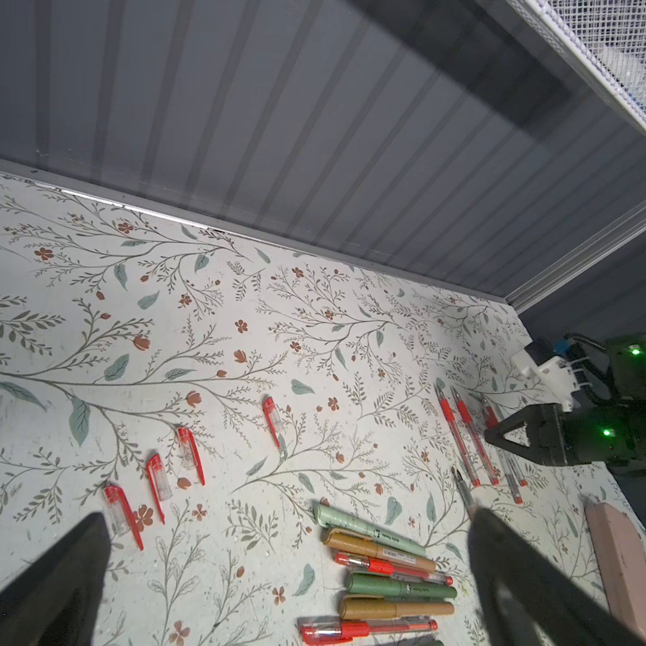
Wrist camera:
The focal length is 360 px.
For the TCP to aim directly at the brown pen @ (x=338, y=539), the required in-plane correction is 2 inches to the right and 9 inches down.
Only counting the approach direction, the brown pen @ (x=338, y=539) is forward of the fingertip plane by 6 inches.
